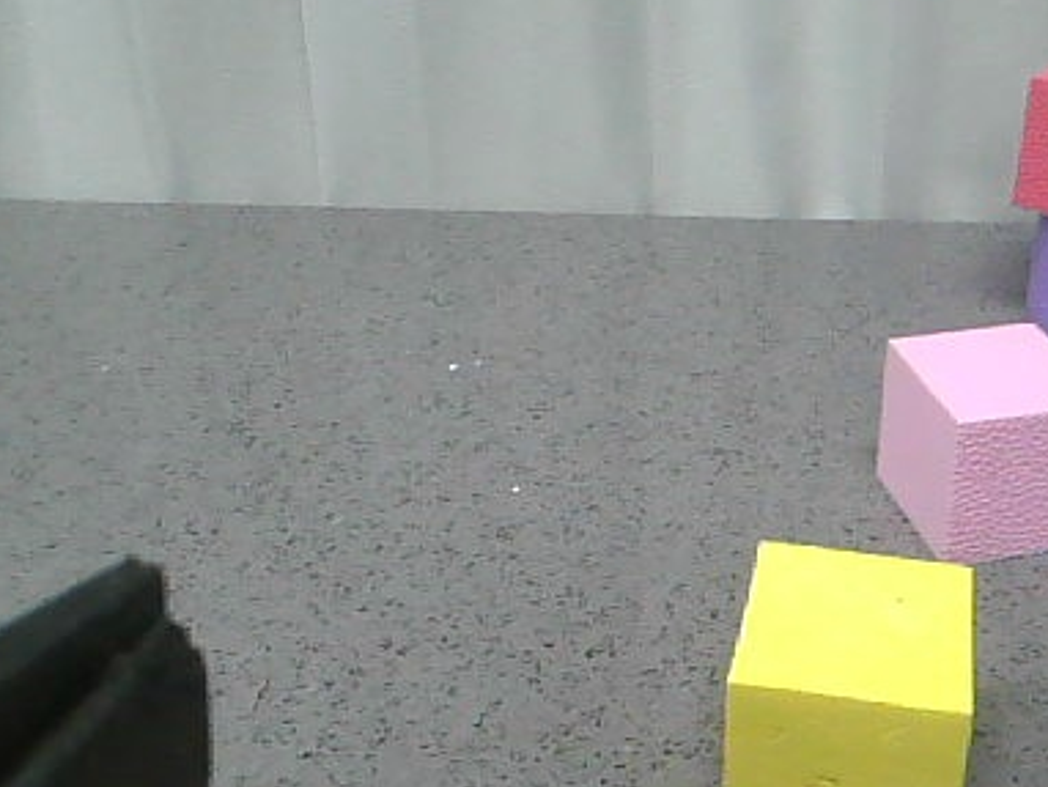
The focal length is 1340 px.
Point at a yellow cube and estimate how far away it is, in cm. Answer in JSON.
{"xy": [851, 686], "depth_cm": 32.8}
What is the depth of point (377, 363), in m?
0.596
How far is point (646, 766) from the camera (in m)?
0.388
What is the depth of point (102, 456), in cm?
52.6
